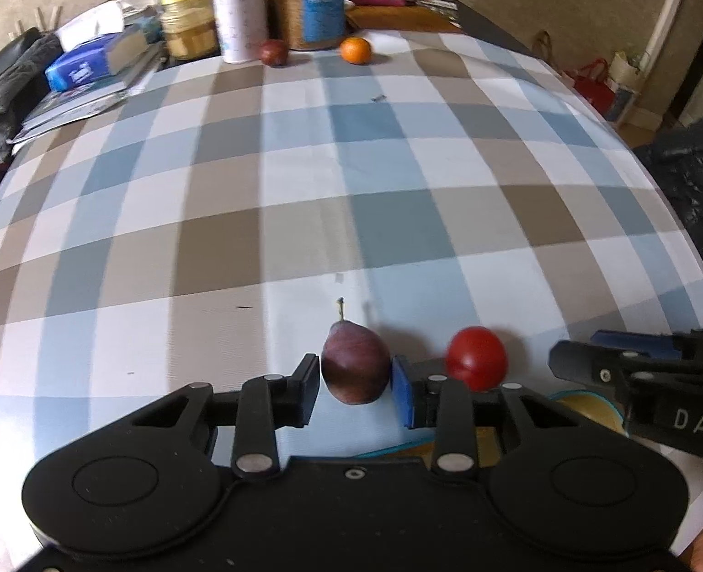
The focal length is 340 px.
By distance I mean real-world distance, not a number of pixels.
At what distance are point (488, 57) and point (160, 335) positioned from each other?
0.534 meters

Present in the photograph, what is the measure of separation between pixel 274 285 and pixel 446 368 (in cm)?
11.4

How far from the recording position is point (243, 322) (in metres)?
0.197

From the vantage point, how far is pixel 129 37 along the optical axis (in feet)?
1.100

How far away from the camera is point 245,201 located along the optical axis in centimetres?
24.2

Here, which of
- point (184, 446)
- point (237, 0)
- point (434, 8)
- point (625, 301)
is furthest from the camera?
point (434, 8)

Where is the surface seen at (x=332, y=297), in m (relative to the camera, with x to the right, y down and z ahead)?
(-0.012, 0.007, 0.207)

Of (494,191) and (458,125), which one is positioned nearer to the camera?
(494,191)

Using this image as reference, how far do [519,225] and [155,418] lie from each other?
0.260 metres

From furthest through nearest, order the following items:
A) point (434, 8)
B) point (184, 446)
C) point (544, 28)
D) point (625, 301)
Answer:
1. point (544, 28)
2. point (434, 8)
3. point (625, 301)
4. point (184, 446)

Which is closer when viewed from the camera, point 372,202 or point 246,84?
point 372,202

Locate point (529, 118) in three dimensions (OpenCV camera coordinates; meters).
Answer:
(0.207, -0.195, 0.322)

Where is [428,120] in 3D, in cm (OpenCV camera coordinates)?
(7.5, -16.2, 30.0)

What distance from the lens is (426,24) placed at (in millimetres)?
421

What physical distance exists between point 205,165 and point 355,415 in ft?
0.762

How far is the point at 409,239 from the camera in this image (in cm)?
22.9

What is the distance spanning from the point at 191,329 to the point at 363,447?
0.402 feet

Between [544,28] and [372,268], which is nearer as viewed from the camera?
[372,268]

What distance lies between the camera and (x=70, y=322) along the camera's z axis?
189 mm

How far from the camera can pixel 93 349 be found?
18.1cm

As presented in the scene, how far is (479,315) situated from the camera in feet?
0.667

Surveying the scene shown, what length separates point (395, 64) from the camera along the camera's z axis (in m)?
0.363

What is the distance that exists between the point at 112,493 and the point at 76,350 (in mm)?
204
